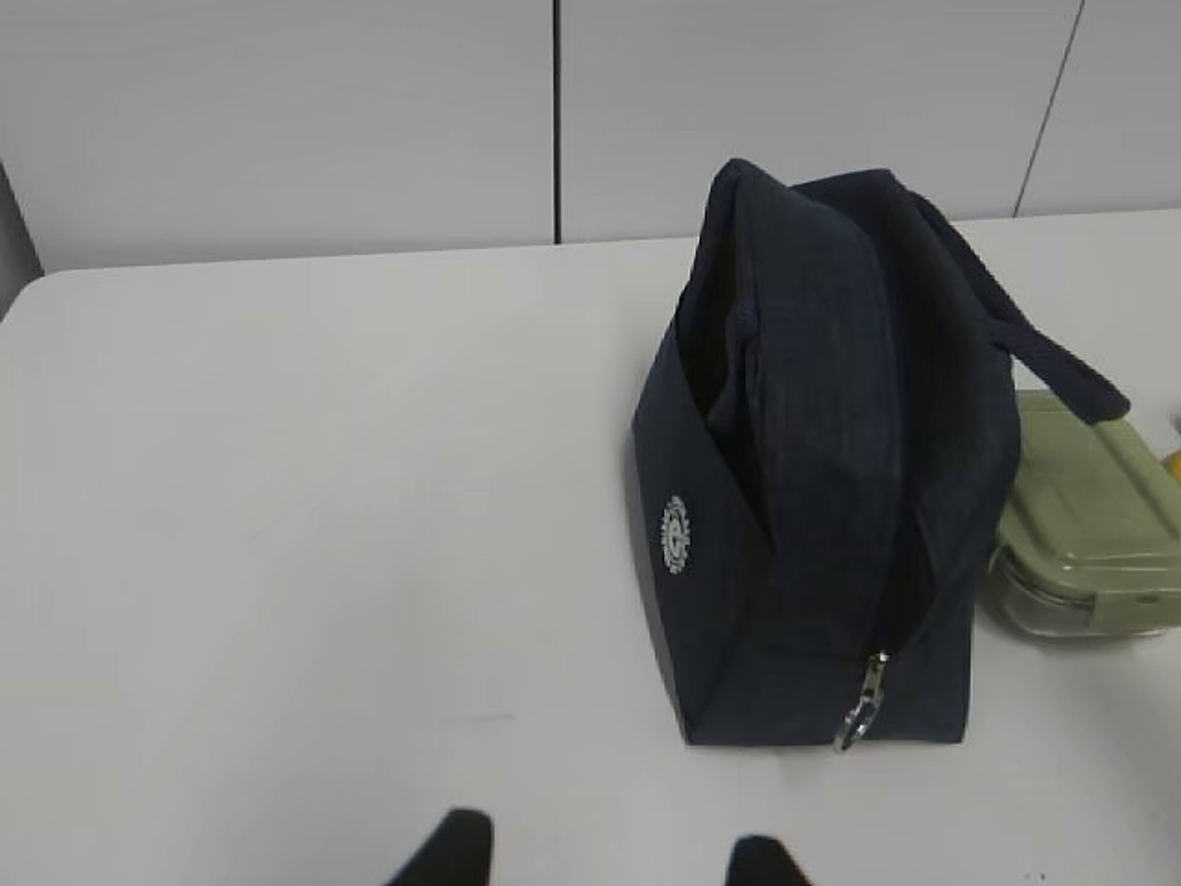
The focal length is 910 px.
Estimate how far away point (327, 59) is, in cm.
60.6
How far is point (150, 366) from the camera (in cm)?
57.3
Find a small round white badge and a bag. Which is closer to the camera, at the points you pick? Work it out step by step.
Small round white badge: at (674, 526), depth ~ 40.6 cm
Bag: at (825, 432), depth ~ 32.4 cm
Compare the depths: 32.4 < 40.6
Closer: bag
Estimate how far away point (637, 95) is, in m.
0.656
